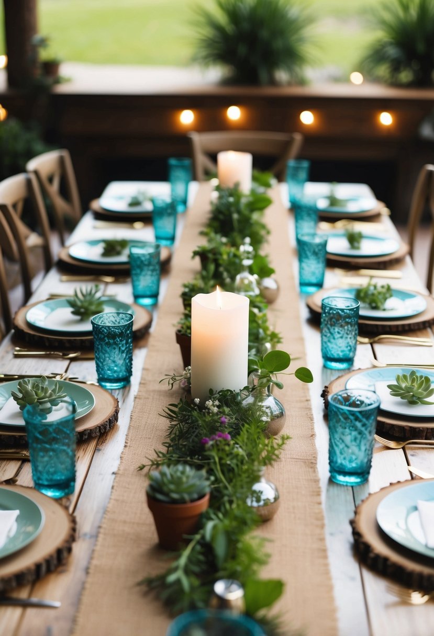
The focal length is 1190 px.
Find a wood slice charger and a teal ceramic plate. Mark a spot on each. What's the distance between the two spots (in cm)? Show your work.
Wood slice charger: pixel (70, 339), depth ≈ 222.4 cm
Teal ceramic plate: pixel (65, 317), depth ≈ 233.2 cm
Offset across the image ≈ 4.9 cm
Depth offset = 233.2 - 222.4 = 10.8 cm
Total distance = √(offset across the image² + depth offset²) = √(4.9² + 10.8²) = 11.9 cm
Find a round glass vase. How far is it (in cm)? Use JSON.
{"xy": [265, 405], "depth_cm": 182.0}
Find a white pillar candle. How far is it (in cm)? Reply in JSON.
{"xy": [218, 342], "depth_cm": 181.5}
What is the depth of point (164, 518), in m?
1.570
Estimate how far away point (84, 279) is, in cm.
265.1
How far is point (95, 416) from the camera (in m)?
1.909
